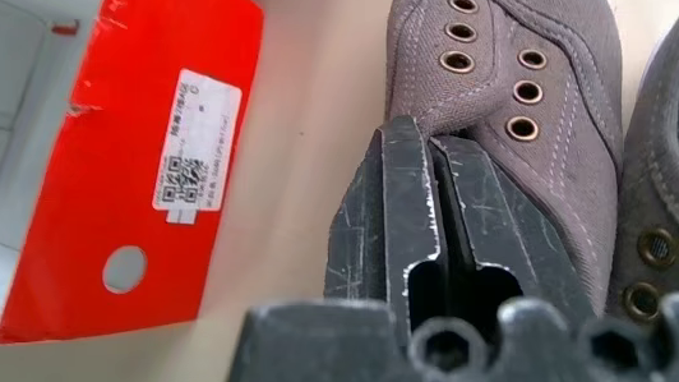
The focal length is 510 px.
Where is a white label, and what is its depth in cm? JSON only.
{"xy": [195, 153], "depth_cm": 19.0}
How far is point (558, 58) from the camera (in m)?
0.113
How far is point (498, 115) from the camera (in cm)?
10.4
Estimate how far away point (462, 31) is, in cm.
11.5
